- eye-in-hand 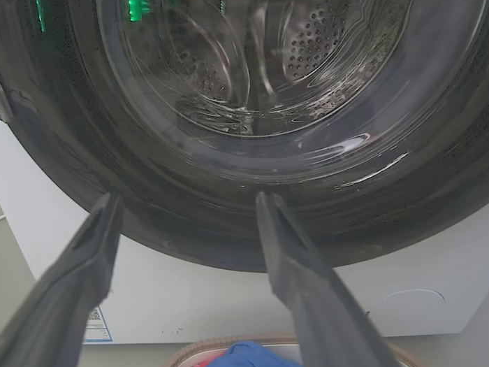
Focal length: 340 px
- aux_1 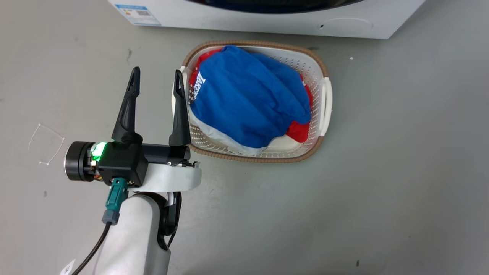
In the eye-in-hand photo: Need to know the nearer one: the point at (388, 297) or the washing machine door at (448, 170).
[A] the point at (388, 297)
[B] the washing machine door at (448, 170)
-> [B] the washing machine door at (448, 170)
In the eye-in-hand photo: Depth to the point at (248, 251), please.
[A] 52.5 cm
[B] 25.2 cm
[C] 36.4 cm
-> [C] 36.4 cm
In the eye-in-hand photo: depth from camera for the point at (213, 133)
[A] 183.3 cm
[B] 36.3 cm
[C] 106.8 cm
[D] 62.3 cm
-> [B] 36.3 cm
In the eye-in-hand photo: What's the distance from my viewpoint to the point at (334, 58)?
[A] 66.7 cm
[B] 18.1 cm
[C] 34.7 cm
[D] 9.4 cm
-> [C] 34.7 cm
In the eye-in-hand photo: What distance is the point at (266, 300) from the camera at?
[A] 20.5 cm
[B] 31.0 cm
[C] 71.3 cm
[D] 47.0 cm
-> [D] 47.0 cm
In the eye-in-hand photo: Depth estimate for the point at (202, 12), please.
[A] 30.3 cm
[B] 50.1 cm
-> [A] 30.3 cm
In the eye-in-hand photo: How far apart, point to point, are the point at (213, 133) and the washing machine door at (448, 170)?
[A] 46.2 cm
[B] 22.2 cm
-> [B] 22.2 cm
